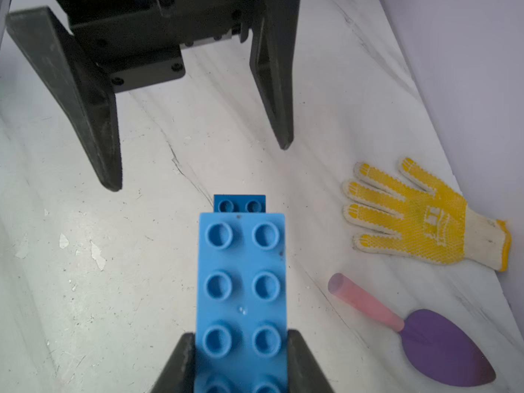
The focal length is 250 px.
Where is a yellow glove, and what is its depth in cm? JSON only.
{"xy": [427, 224], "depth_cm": 36.3}
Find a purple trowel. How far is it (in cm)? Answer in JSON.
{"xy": [441, 351], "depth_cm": 30.6}
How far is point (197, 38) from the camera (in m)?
0.163
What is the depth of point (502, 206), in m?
0.363
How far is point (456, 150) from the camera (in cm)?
42.3
